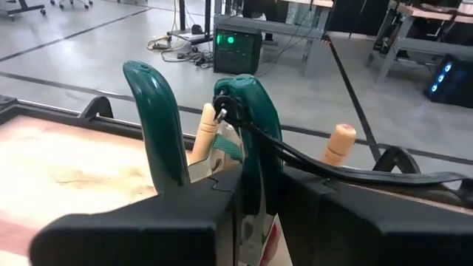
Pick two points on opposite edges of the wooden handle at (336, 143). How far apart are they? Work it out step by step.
Real size ≈ 1.7 cm
Edges: (329, 140), (350, 150)
Size in the image = √((350 - 329)² + (150 - 140)²) = 23 px
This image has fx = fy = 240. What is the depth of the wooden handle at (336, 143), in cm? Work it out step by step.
Distance = focal length · real size / size in the image = 240 · 1.7 / 23 = 17.7 cm
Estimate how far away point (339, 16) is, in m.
4.588
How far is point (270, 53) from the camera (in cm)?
350.3
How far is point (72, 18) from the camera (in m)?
3.799
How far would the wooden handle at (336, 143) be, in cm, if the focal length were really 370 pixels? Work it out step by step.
Distance = focal length · real size / size in the image = 370 · 1.7 / 23 = 27.3 cm
